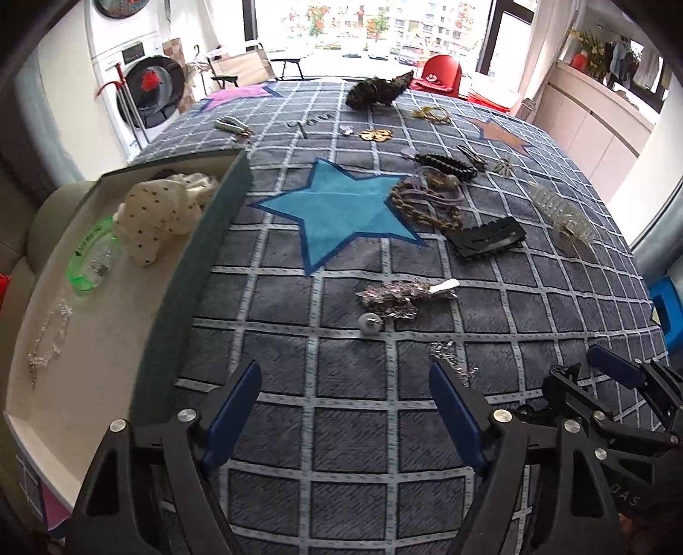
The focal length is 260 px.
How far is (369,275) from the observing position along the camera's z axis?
0.17 m

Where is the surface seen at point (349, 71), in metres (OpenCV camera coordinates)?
(0.039, -1.676, 1.485)

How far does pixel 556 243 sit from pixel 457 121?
25.2 cm

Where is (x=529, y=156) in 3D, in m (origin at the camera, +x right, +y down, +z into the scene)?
(0.282, -0.207, 0.290)

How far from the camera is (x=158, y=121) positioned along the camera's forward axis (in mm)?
1141

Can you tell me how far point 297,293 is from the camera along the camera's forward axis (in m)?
0.16

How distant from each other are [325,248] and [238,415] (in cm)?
12.1

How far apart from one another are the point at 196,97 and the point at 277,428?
2258 millimetres

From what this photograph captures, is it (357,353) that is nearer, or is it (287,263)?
(357,353)

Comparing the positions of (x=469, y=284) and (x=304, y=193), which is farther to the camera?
(x=304, y=193)

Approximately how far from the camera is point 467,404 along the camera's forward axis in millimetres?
77

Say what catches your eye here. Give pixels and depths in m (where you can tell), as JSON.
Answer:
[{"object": "braided bracelet", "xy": [427, 209]}, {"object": "checked tabletop", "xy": [350, 431], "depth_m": 0.119}, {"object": "box", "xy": [188, 265], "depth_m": 0.132}, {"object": "dotted scrunchie", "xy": [158, 214], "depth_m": 0.140}, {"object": "black barrette", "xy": [487, 237], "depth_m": 0.182}, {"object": "green bangle", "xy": [92, 261]}]

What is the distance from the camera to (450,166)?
8.55 inches

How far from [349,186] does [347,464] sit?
0.20 meters

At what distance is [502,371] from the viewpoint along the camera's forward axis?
13.5 cm

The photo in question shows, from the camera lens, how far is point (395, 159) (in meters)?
0.24

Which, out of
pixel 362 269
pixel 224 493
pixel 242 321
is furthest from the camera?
pixel 362 269

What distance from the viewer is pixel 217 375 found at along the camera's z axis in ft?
0.42
